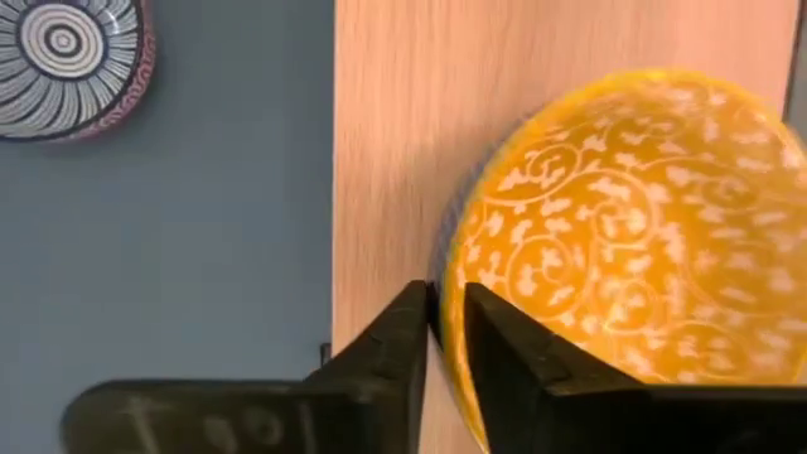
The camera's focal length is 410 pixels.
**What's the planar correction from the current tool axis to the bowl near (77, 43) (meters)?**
It's 0.193m to the left and 0.073m up in the gripper's frame.

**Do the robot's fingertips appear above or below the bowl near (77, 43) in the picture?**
In the picture, the robot's fingertips are below the bowl near (77, 43).

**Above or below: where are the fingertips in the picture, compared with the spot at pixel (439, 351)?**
The fingertips appear above the spot at pixel (439, 351) in the picture.

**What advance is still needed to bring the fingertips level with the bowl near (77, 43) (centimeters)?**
Approx. 14.9cm.

